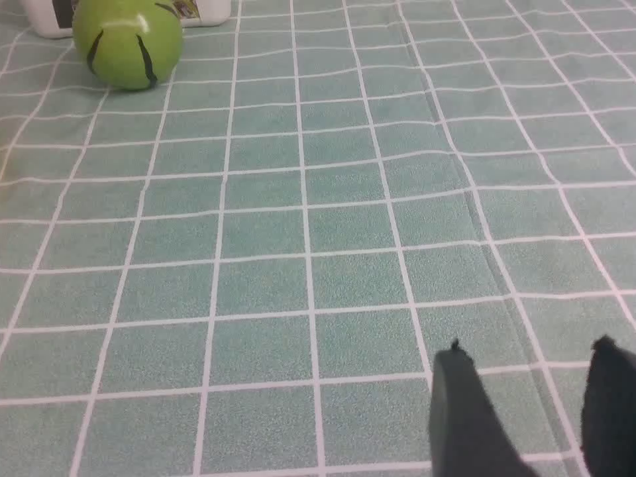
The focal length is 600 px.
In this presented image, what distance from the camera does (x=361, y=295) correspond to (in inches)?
11.43

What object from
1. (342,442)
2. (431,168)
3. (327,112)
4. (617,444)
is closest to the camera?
(617,444)

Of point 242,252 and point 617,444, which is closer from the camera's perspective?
point 617,444

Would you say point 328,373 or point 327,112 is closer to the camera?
point 328,373

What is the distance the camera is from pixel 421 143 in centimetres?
38.1

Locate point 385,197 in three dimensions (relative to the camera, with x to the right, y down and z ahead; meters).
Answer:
(0.038, -0.024, 0.343)

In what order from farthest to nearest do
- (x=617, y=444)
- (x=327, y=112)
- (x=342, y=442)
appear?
(x=327, y=112) > (x=342, y=442) > (x=617, y=444)

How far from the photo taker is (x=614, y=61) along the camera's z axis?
1.462 ft

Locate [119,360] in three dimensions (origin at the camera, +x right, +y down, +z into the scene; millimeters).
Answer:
(-89, 55, 267)

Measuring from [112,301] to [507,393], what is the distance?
0.187 meters

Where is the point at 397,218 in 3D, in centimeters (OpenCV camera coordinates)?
(4.3, -1.1, 33.0)

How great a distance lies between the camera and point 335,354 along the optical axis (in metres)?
0.266

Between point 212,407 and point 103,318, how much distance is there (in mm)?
77

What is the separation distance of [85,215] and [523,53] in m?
0.334

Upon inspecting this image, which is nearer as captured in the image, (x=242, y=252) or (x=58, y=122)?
(x=242, y=252)

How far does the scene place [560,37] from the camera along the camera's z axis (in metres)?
0.475

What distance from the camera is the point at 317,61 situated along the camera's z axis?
18.30 inches

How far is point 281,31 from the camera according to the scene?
1.660 ft

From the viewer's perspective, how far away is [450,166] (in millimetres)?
362

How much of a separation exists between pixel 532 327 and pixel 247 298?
13.2 centimetres

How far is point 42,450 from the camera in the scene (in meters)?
0.237

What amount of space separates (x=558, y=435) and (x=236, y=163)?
23.4 cm

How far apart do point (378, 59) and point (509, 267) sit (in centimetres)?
22.6
